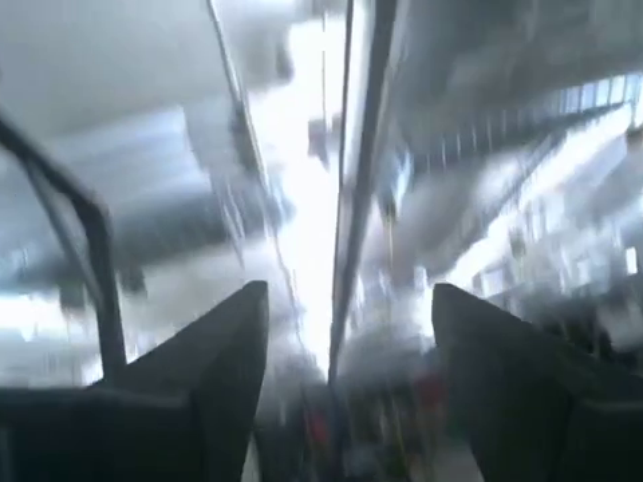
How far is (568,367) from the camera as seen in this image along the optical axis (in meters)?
0.066

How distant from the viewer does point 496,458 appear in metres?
0.078

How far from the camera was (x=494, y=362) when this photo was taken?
0.251ft

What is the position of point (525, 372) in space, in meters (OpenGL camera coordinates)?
(0.031, -0.020, -0.068)

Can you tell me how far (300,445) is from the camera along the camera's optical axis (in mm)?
2726

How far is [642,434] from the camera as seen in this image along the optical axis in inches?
1.87

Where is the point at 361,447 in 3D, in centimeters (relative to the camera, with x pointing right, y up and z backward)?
(24.6, -129.9, -273.2)

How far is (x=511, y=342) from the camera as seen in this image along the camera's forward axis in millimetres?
75

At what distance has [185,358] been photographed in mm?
69

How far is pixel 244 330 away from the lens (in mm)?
87

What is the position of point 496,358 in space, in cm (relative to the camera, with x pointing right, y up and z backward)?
(3.0, -2.0, -7.6)

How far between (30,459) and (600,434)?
0.201ft

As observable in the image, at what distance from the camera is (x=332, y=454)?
271.2 cm
